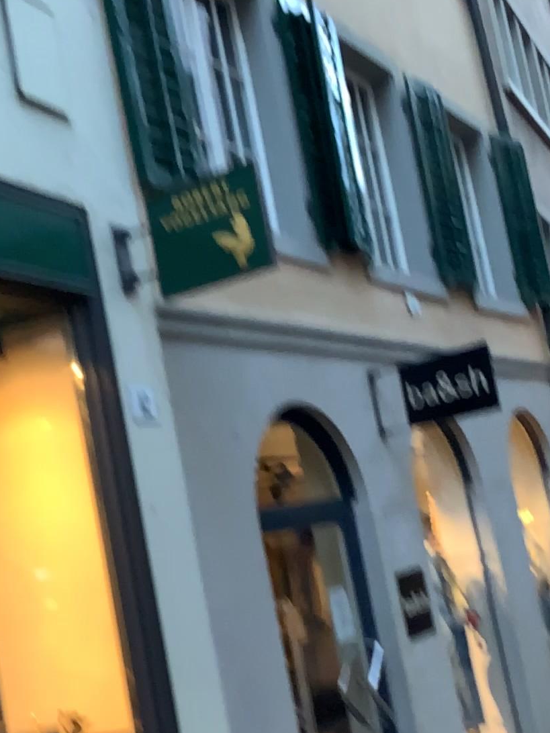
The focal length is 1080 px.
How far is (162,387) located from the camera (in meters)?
4.80

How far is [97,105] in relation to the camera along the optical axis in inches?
189

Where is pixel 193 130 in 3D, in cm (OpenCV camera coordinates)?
(-36, -103, 479)

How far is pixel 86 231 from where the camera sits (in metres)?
4.53

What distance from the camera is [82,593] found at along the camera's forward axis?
439 cm

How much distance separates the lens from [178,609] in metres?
4.48

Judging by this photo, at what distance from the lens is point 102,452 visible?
4.42 m

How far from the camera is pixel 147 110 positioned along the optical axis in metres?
4.79

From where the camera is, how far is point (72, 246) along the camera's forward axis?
4.42 metres

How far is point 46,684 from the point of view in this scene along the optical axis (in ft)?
14.4
